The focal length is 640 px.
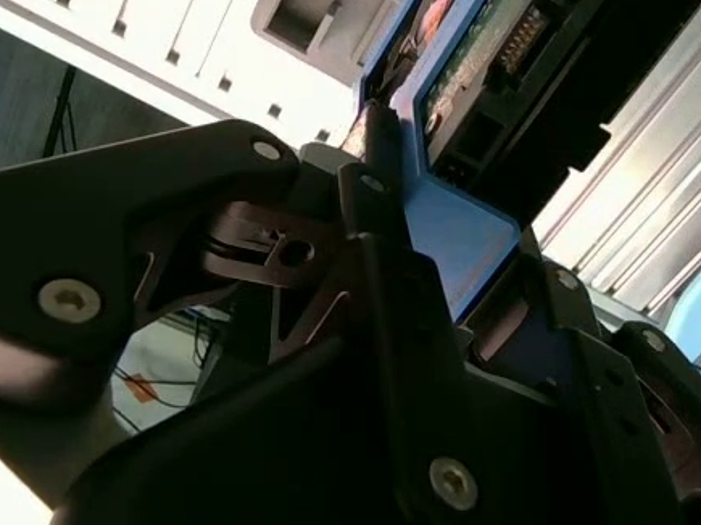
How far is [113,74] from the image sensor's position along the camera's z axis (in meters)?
0.459

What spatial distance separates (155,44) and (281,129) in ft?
0.344

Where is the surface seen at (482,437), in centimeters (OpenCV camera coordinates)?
(1.5, 2.0, 7.5)

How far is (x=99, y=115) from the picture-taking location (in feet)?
4.385

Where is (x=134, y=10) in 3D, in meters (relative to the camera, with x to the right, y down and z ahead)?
(-0.148, -0.173, 0.435)

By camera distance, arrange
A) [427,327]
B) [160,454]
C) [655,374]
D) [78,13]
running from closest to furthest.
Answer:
[160,454] < [427,327] < [655,374] < [78,13]

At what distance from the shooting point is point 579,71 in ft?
0.385

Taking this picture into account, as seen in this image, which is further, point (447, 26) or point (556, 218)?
point (556, 218)

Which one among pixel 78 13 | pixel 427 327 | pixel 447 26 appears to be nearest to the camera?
pixel 427 327

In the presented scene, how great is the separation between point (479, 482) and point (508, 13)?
0.308ft

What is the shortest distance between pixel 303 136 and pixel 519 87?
1.204 feet

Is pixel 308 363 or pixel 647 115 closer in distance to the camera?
pixel 308 363

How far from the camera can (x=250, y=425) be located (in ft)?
0.231

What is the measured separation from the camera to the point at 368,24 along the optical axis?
41.8 centimetres

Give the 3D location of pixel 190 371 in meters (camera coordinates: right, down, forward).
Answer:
(-0.367, 0.250, 1.517)

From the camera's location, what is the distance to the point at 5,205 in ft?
0.255

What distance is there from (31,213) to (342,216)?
0.047m

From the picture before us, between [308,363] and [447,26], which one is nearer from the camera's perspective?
[308,363]

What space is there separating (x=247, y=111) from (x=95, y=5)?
12.2cm

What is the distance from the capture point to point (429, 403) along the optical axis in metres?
0.075

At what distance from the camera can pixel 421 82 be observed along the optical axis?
0.155 meters

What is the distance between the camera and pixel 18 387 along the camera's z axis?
0.069 meters

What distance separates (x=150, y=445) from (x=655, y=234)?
51.3 cm
